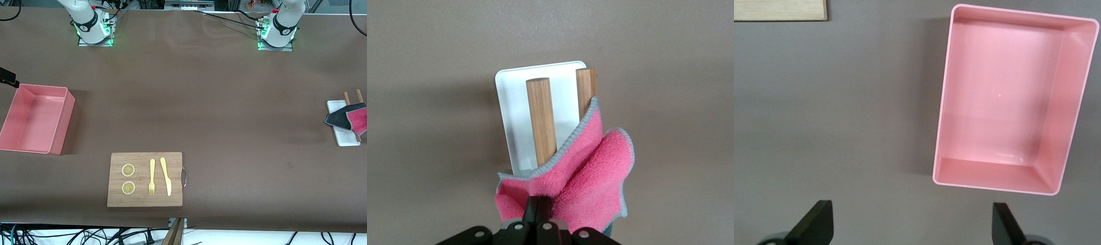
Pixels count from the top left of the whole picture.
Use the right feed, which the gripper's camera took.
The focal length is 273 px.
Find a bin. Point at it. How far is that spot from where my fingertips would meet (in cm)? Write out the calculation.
Where the fingertips would meet: pixel (915, 207), depth ~ 16.4 cm
Bin: pixel (1072, 107), depth ~ 48.5 cm
Ahead = object depth - fingertip depth = 48.5 - 16.4 = 32.1 cm
Right of the fingertips ~ 26.2 cm
Down from the fingertips ~ -6.1 cm
Straight-line distance = sqrt(ahead**2 + right**2 + down**2) = sqrt(32.1**2 + 26.2**2 + (-6.1)**2) = 41.9 cm
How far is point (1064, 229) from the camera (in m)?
0.643
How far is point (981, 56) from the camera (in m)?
0.551
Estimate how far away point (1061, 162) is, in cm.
50.5
